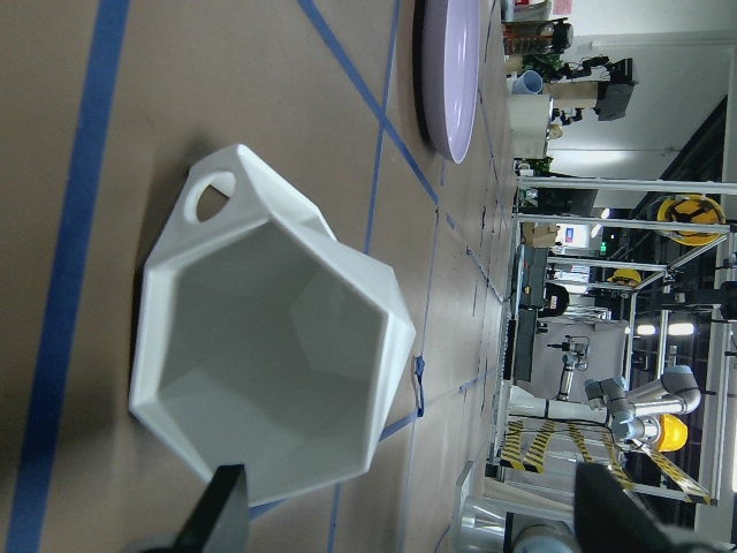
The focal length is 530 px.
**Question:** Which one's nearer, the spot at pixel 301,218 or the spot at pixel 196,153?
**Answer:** the spot at pixel 196,153

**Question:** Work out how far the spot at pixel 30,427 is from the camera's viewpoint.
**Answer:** about 5.1 inches

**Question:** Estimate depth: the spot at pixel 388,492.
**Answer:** about 19.6 inches

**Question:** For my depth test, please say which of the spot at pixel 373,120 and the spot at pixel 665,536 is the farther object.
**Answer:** the spot at pixel 373,120

